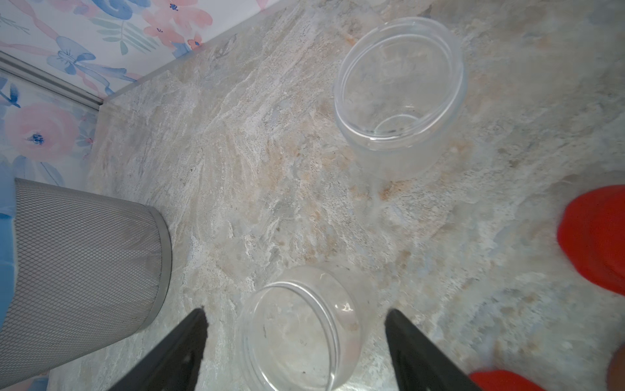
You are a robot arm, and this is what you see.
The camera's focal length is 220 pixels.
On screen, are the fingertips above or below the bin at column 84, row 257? below
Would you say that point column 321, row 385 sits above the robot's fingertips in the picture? no
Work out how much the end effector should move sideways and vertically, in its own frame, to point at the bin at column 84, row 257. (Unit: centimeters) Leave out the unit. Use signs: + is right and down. [-26.2, 9.4]
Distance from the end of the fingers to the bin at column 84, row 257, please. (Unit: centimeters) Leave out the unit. 31.3
